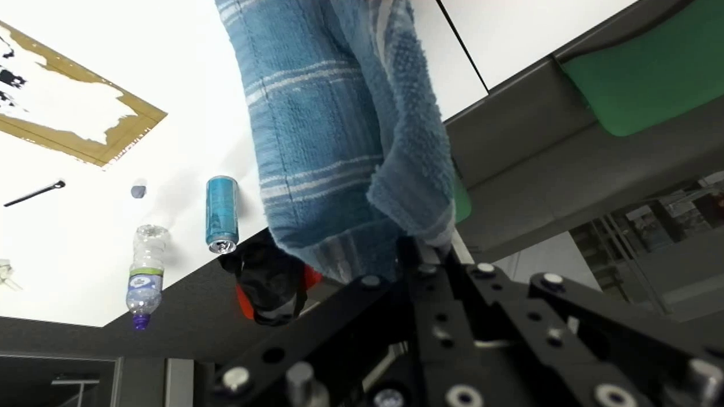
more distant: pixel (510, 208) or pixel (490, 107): Pixel (510, 208).
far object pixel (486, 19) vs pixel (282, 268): Pixel (282, 268).
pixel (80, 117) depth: 0.67 meters.
